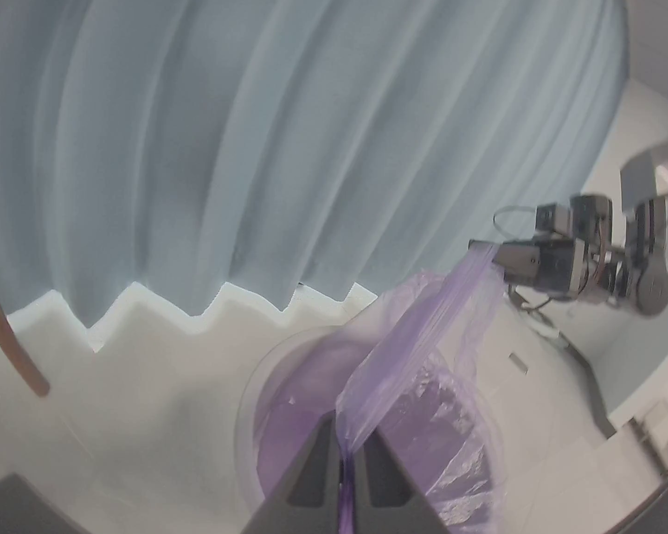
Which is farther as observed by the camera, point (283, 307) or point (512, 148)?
point (512, 148)

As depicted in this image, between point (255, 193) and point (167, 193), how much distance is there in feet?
0.53

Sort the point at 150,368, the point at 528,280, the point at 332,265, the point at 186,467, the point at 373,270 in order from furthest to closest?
1. the point at 373,270
2. the point at 332,265
3. the point at 150,368
4. the point at 186,467
5. the point at 528,280

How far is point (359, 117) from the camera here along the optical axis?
357 mm

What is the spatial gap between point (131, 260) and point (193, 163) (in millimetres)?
228

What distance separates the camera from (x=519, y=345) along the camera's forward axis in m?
0.94

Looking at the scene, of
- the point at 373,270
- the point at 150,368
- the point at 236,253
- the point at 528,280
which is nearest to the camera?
the point at 528,280

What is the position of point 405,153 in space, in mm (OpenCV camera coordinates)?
(149, -244, 478)

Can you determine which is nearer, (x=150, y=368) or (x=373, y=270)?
(x=150, y=368)

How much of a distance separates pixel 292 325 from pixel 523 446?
72.0 centimetres

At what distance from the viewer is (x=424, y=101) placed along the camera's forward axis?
1.390 ft

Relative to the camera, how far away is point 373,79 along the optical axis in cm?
32.9

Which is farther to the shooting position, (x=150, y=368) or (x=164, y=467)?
(x=150, y=368)

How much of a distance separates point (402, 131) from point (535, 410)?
96.2cm

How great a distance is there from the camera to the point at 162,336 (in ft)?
1.22

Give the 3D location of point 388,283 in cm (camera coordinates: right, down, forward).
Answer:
(18.1, 5.3, 78.4)

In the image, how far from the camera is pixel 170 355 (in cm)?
35.1

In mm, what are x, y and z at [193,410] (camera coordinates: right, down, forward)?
(-217, 213, 296)

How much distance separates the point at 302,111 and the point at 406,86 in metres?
0.23

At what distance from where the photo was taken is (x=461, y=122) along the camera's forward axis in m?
0.54

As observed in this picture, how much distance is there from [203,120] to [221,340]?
374mm

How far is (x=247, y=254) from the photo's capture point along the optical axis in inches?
19.77

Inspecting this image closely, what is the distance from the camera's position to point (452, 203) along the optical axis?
65.2 cm
